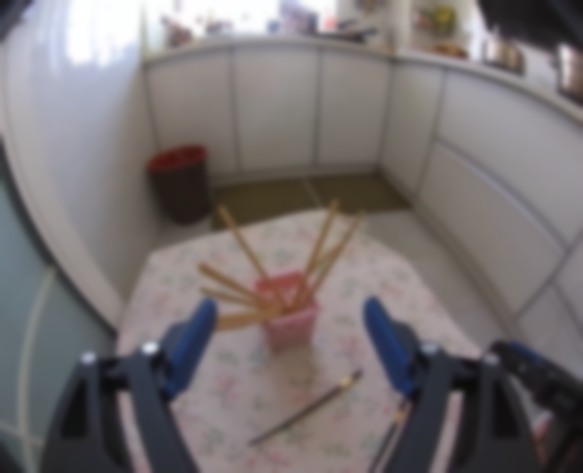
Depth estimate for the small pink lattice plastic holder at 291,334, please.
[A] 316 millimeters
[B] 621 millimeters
[A] 316 millimeters
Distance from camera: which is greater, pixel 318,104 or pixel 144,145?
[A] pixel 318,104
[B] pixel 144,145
[A] pixel 318,104
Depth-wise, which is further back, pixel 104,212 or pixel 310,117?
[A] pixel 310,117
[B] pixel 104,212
[A] pixel 310,117
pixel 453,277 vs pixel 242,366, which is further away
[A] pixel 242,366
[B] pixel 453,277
[B] pixel 453,277
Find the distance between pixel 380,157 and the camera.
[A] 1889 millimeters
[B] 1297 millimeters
[B] 1297 millimeters
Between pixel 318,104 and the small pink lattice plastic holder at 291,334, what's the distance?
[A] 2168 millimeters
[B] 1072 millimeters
[B] 1072 millimeters
